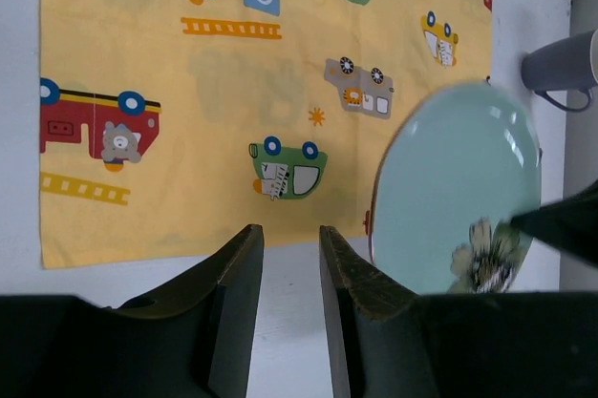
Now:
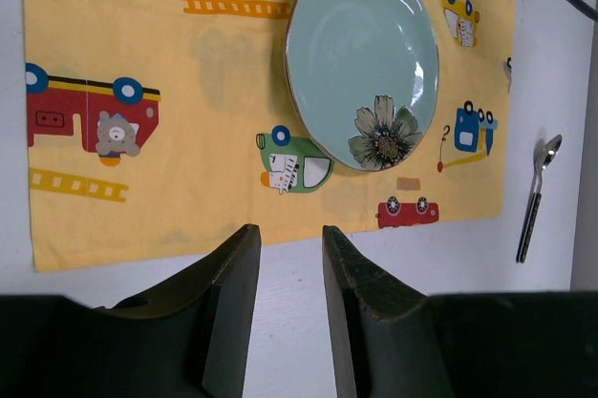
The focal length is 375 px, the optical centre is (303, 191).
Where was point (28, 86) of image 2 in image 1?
[42, 98]
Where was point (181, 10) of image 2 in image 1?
[180, 31]
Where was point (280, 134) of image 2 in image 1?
[271, 144]
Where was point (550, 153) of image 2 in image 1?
hidden
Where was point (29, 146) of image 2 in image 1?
[40, 152]
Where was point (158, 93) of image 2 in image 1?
[158, 105]
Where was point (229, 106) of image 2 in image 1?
[224, 118]
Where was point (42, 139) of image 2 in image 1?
[53, 146]
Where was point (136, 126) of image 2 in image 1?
[138, 135]
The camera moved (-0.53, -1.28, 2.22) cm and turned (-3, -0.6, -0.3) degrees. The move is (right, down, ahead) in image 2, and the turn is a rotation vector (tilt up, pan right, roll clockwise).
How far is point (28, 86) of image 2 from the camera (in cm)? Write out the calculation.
In image 1: (42, 98)
Lens distortion: small
With the camera's turn undone = (42, 98) rotated by (3, 0.6, 0.3) degrees = (45, 76)
Shift in x = 45 − 28 = 17 px
Pixels from centre = 45 − 303 = -258 px
Depth = (focal length × move right − pixels from centre × move ahead) / shift = (375 × (-0.53) − (-258) × 2.22) / 17 = (-198.75 − (-572.76)) / 17 = 374.01 / 17 = 22.0 cm
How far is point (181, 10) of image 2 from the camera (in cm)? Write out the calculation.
In image 1: (180, 31)
Lens distortion: small
With the camera's turn undone = (180, 31) rotated by (3, 0.6, 0.3) degrees = (182, 7)
Shift in y = 7 − 10 = -3 px, too small to triangulate
Depth ≈ 27.0 cm
